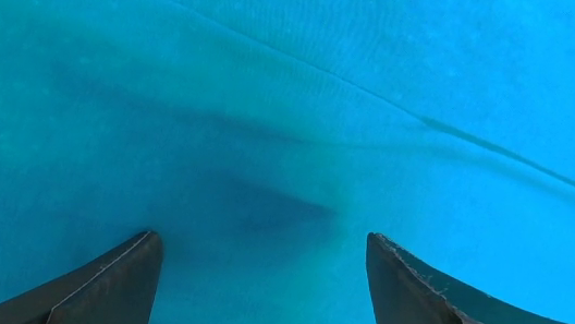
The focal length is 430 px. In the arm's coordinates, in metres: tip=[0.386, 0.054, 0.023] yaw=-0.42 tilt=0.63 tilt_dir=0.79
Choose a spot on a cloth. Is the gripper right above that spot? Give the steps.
Cloth: at (310, 70)
Going straight down, the gripper lands at: (254, 229)
Error right in the picture ≈ 0.020 m
Error up in the picture ≈ 0.057 m
Picture right, in the arm's axes = (cos(yaw), sin(yaw)) = (cos(-0.42), sin(-0.42)) = (0.913, -0.408)
Picture up, in the arm's axes = (-sin(yaw), cos(yaw)) = (0.408, 0.913)
Move = error right × picture right + error up × picture up = 0.020 × (0.913, -0.408) + 0.057 × (0.408, 0.913) = (0.042, 0.044) m
New position = tip + move = (0.386, 0.054) + (0.042, 0.044) = (0.428, 0.098) m
Length of the move = √(0.042² + 0.044²) = 0.061 m
Lined up (within 0.02 m)? 0.061 ≥ 0.02, so no
